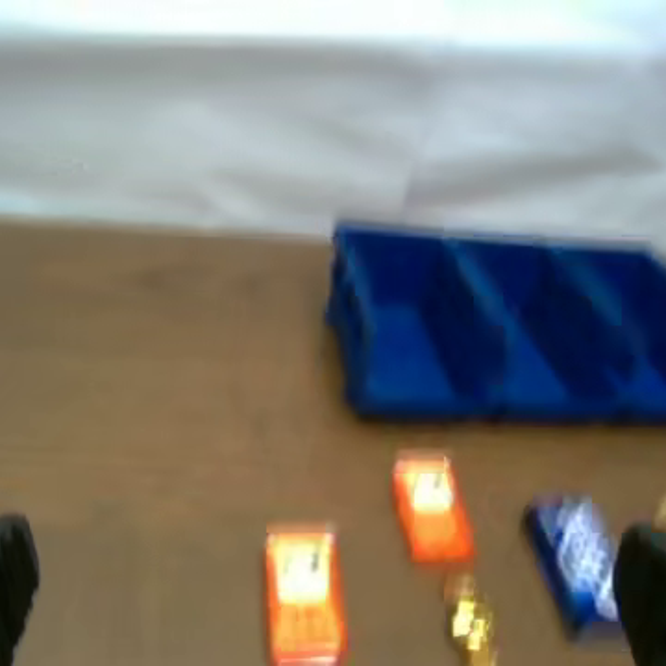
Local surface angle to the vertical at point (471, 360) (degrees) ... 4
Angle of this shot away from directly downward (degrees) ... 54
